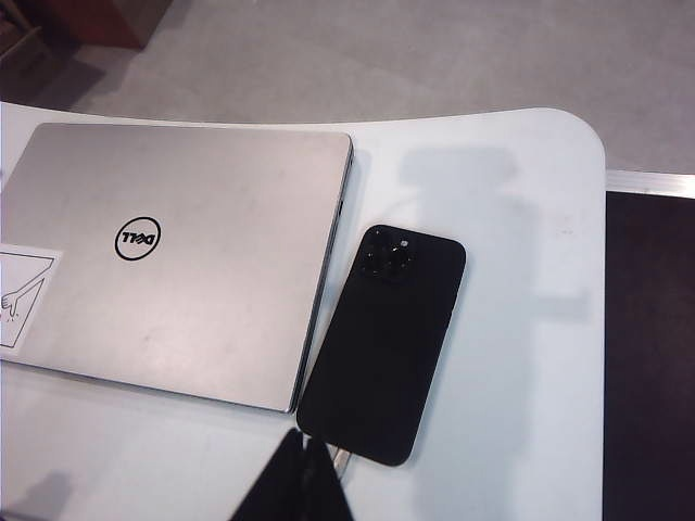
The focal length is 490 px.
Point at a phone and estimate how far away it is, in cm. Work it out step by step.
Pixel: (367, 385)
Endpoints: (348, 449), (419, 234)
Size in the image = √((419 - 348)² + (449 - 234)²) = 226 px
Real size ≈ 16.0 cm
Distance = focal length × real size / size in the image = 490 × 16.0 / 226 = 34.7 cm
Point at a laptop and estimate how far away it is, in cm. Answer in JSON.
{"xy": [191, 233], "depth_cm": 40.1}
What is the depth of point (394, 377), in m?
0.330
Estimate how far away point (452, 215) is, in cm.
38.5
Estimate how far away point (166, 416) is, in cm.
36.2
